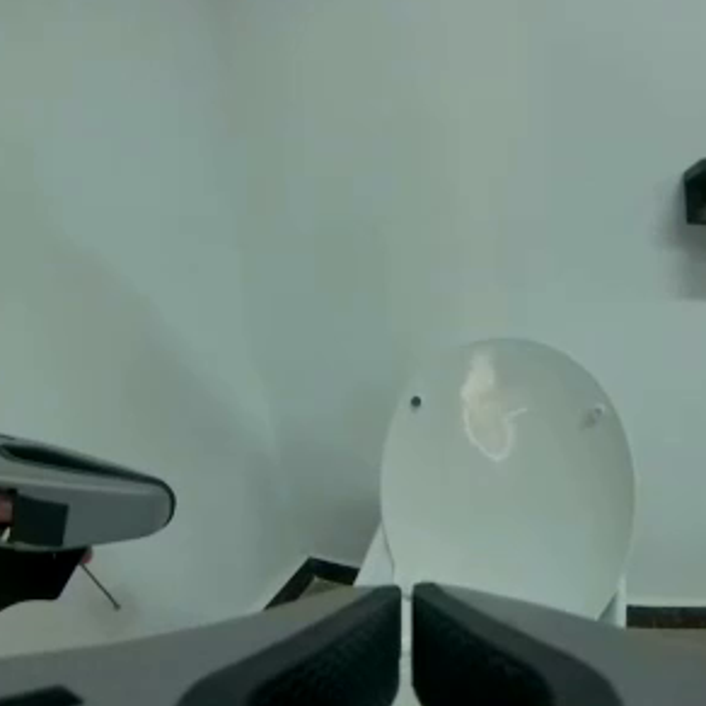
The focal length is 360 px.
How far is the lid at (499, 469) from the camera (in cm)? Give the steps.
Physical span ≈ 34.7 cm
Edge pixels: (386, 450), (634, 492)
Apparent span = √((634 − 386)² + (492 − 450)²) = 252 px
Depth = focal length × physical span / apparent span = 360 × 34.7 / 252 = 49.6 cm
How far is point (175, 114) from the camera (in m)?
0.609
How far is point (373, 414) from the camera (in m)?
0.888
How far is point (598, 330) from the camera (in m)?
0.650
